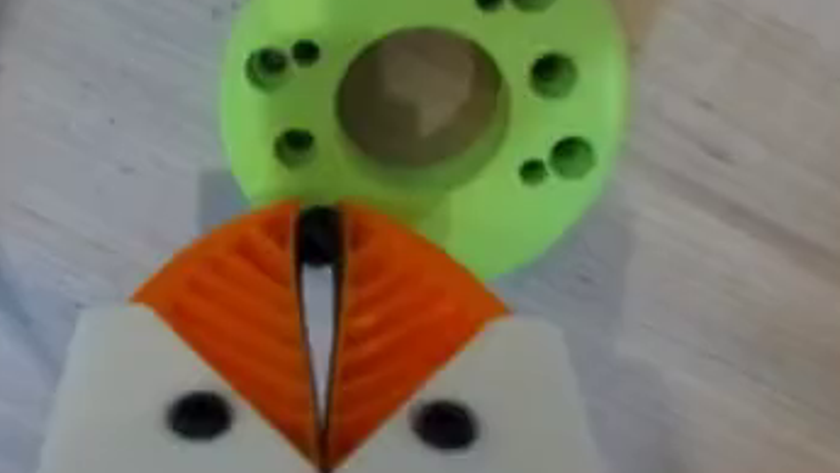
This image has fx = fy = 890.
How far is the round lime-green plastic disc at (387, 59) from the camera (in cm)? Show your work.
Physical size ≈ 8.6 cm
Edges: (239, 12), (619, 133)
Size in pixels = √((619 − 239)² + (133 − 12)²) = 399 px
Depth = focal length × physical size / size in pixels = 890 × 8.6 / 399 = 19.2 cm
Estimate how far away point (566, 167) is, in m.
0.20
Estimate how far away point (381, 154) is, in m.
0.21
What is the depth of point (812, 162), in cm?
21.2
